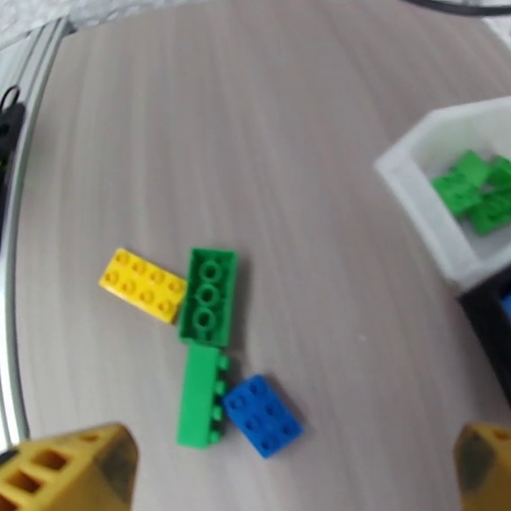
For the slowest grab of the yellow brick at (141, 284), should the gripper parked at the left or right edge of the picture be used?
Right
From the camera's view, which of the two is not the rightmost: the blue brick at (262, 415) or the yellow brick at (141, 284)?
The yellow brick
